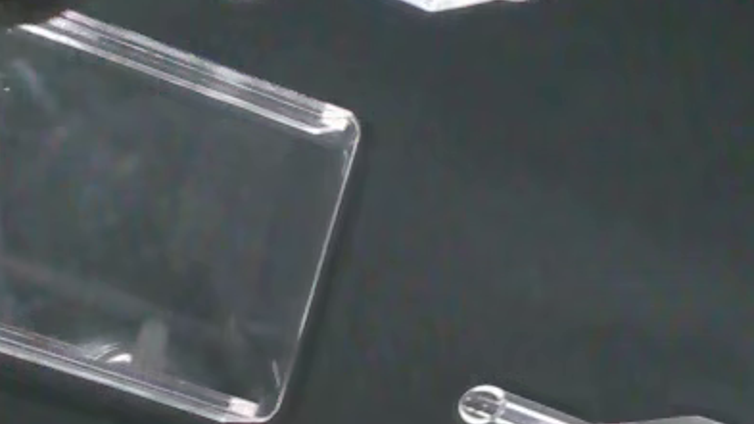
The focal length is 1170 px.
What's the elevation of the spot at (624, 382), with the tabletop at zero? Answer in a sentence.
Measured up from the tabletop, the spot at (624, 382) is at 0.0 cm.
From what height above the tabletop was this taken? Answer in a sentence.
The lens's height over the tabletop is 29.2 cm.
